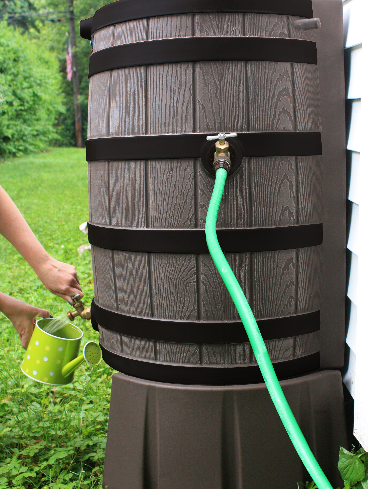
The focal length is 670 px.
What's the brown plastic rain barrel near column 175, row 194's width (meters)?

Roughly 0.534 m.

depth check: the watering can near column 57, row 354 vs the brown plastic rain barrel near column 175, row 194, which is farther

I think the watering can.

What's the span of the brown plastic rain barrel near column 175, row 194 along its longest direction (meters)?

Somewhere around 0.862 m.

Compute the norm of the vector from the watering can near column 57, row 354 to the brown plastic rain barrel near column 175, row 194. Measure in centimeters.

Just about 57.1 cm.

